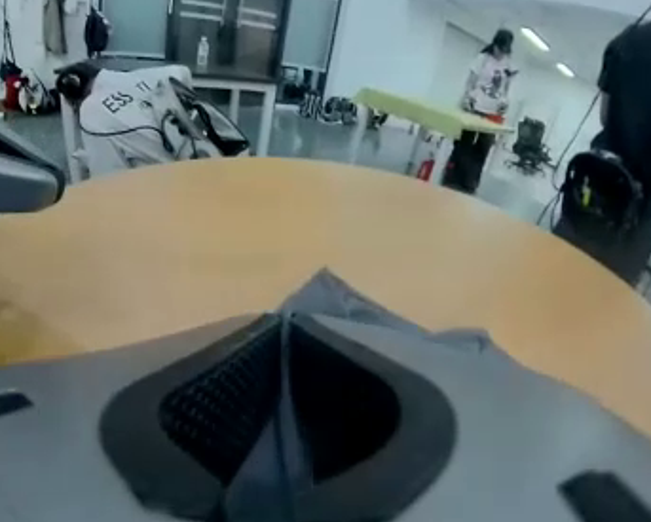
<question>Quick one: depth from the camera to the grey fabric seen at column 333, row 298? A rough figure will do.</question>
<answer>It's 234 mm away.</answer>
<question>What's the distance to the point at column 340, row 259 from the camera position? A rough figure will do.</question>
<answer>Roughly 329 mm from the viewpoint.</answer>
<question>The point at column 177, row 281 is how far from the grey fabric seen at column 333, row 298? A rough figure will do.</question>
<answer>roughly 139 mm</answer>
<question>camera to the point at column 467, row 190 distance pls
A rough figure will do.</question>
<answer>That's 2775 mm.</answer>
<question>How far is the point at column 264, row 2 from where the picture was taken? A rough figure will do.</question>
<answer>Estimated at 2872 mm.</answer>
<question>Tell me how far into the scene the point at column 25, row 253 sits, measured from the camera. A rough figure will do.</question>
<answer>The point at column 25, row 253 sits about 199 mm away.</answer>
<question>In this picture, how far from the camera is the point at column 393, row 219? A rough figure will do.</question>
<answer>Close to 426 mm.</answer>
